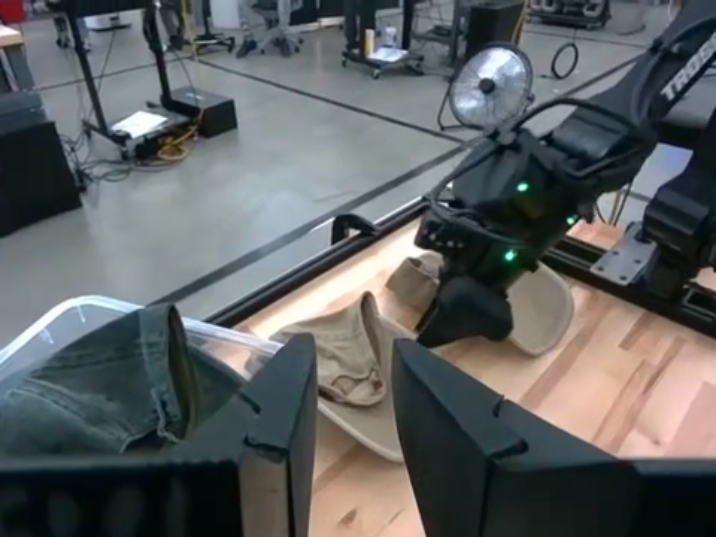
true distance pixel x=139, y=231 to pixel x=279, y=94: 2.22 meters
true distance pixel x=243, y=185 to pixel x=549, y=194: 2.60 meters
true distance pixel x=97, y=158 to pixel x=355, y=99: 2.11 meters
